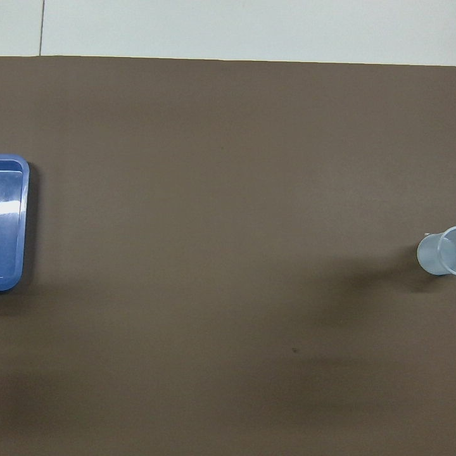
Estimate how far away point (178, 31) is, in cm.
94.1
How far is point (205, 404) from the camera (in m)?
0.827
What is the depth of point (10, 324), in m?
0.845
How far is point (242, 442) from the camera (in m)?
0.822
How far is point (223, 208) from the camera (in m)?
0.888
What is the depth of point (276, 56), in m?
0.936
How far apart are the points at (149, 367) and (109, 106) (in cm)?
54.5
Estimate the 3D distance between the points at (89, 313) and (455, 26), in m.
0.992
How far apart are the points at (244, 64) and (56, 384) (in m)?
0.752
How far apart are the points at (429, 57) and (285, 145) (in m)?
0.372
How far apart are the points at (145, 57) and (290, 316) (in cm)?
62.5
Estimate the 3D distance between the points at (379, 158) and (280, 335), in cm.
42.2
